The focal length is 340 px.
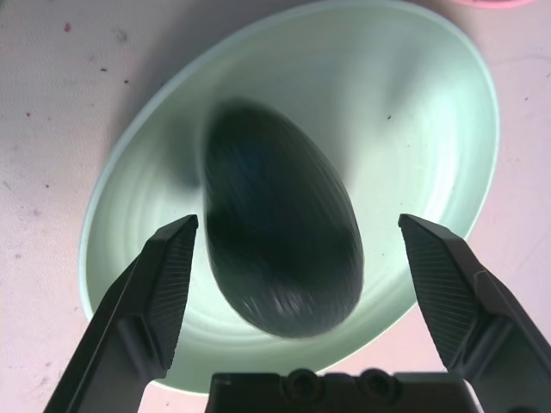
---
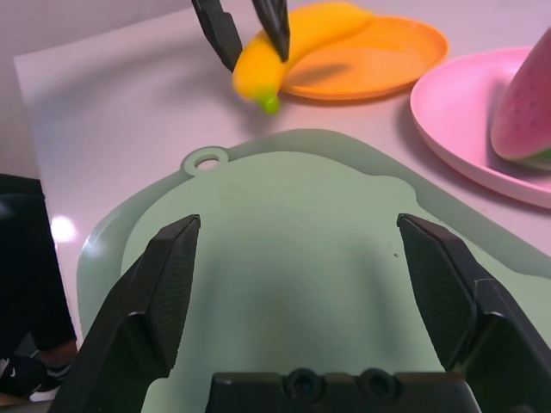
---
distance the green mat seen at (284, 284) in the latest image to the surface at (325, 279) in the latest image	2.2 centimeters
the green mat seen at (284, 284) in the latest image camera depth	17.9 centimeters
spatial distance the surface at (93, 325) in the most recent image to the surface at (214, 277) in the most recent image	11.5 centimeters
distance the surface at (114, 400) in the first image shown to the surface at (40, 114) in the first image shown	8.5 centimeters
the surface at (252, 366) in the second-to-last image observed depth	18.5 centimeters
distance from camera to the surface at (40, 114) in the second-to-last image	10.3 centimeters
